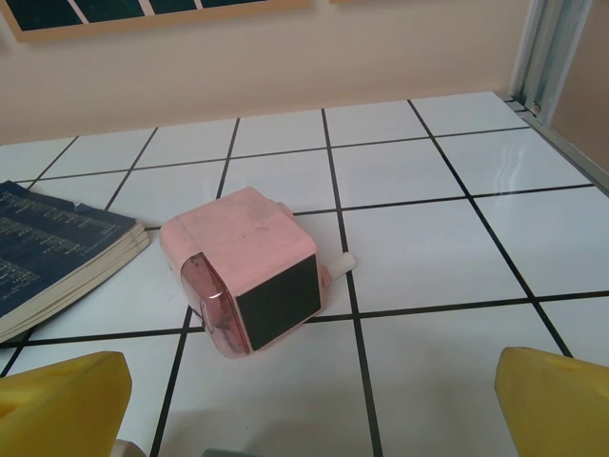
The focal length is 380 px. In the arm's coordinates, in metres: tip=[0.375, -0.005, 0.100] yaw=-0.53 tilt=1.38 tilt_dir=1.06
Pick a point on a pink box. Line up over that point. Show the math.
Pink box: at (249, 271)
Where the gripper would land: below the picture
Error right in the picture ~ -0.031 m
Error up in the picture ~ 0.073 m
Picture right, in the arm's axes = (cos(yaw), sin(yaw)) = (cos(-0.53), sin(-0.53)) = (0.863, -0.506)
Picture up, in the arm's axes = (-sin(yaw), cos(yaw)) = (0.506, 0.863)
Move = error right * picture right + error up * picture up = -0.031 * (0.863, -0.506) + 0.073 * (0.506, 0.863) = (0.010, 0.079) m
New position = tip + move = (0.375, -0.005) + (0.010, 0.079) = (0.385, 0.074) m
Length of the move = sqrt(0.010**2 + 0.079**2) = 0.080 m
Lined up to begin with (within 0.02 m)? 0.080 >= 0.02, so no
